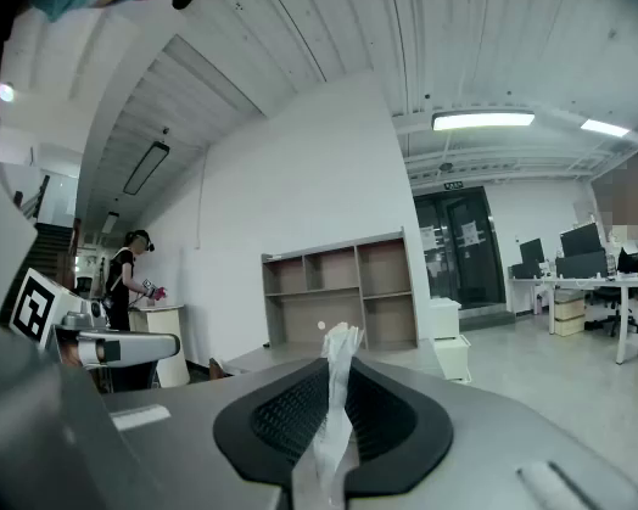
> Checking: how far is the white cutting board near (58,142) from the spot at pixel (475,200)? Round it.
I can't spot any white cutting board.
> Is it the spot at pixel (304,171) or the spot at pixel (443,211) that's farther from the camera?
The spot at pixel (443,211)
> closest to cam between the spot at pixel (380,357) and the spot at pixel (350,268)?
The spot at pixel (380,357)
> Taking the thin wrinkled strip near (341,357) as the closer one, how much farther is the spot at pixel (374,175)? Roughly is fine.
972 mm
